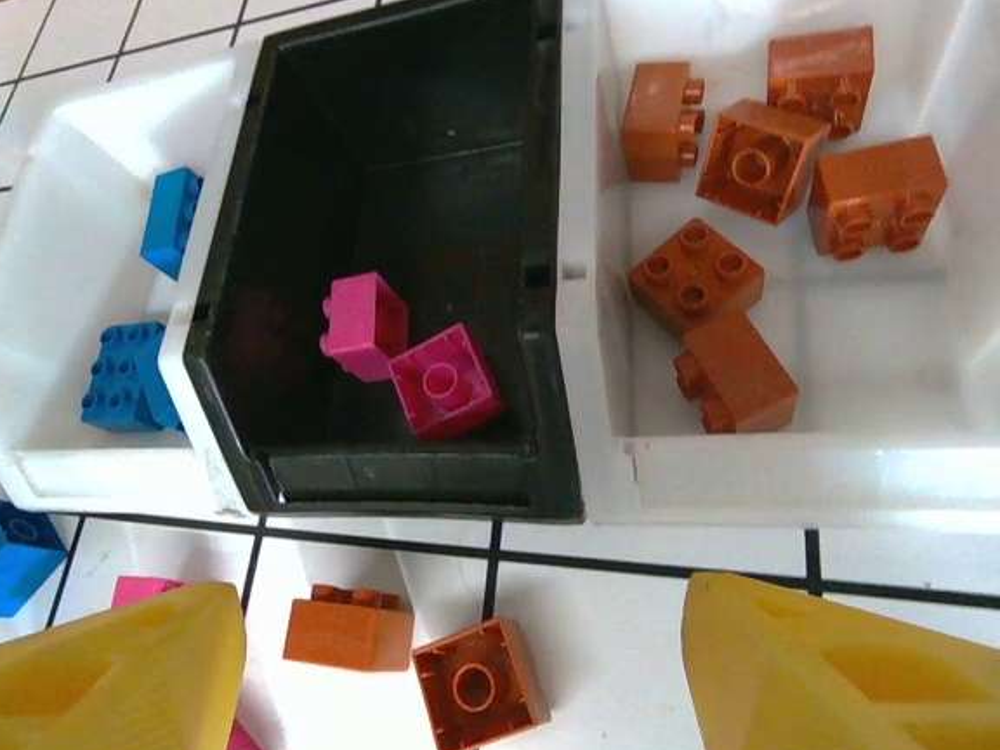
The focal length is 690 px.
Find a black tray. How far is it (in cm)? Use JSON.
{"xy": [393, 113], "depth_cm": 29.0}
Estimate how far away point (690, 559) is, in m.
0.216
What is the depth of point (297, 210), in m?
0.270
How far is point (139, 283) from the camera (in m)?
0.346
